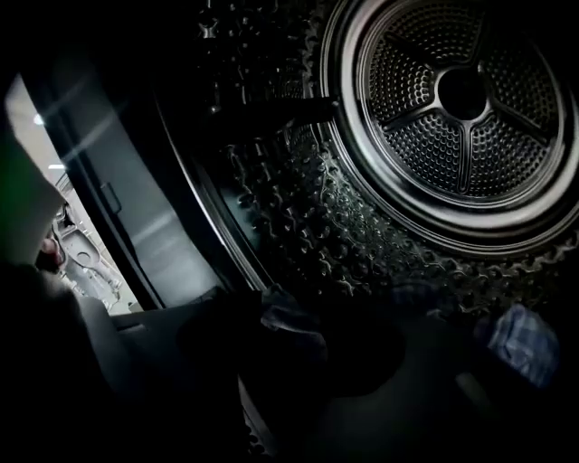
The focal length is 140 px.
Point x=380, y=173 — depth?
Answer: About 264 mm from the camera.
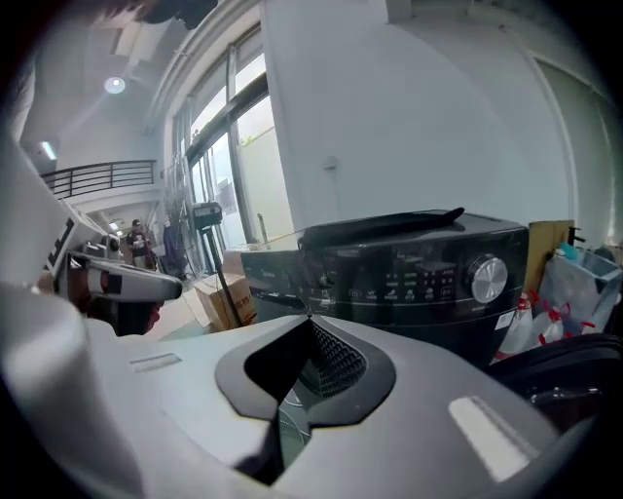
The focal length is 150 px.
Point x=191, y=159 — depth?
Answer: About 2057 mm from the camera.
